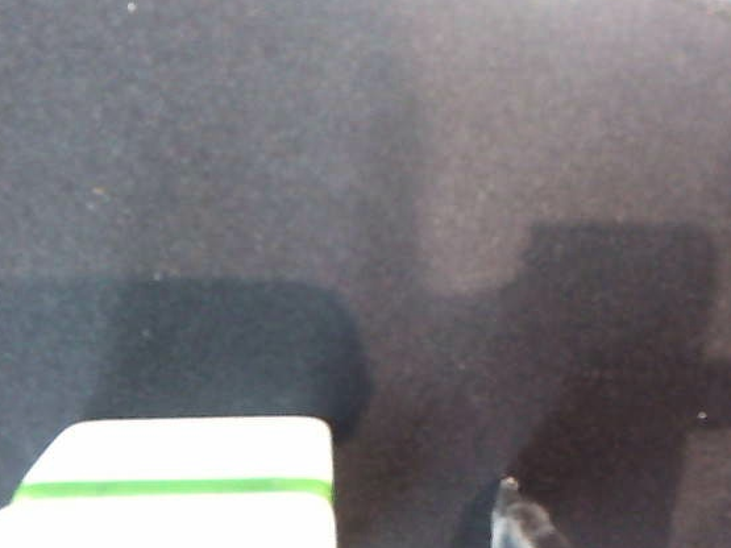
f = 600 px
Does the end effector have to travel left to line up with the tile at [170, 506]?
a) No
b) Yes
b
